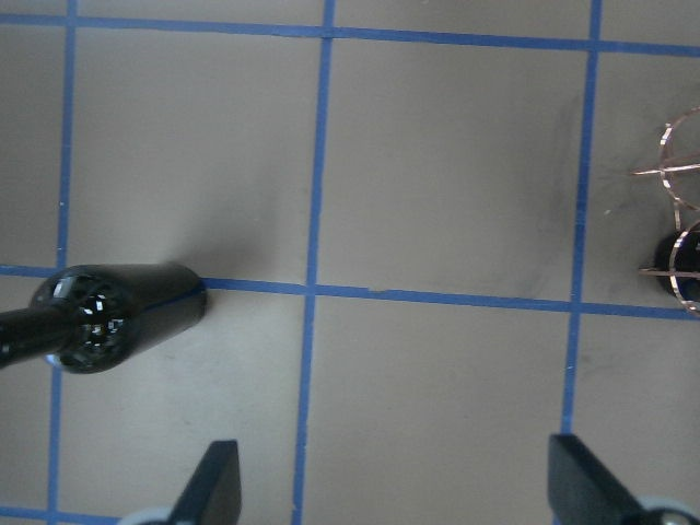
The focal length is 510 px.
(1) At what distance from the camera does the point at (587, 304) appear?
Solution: 18.3 inches
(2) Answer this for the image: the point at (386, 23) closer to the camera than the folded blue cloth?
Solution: folded blue cloth not visible
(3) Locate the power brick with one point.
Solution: power brick not found
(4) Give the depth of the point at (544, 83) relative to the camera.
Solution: 18.1 inches
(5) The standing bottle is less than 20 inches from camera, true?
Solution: yep
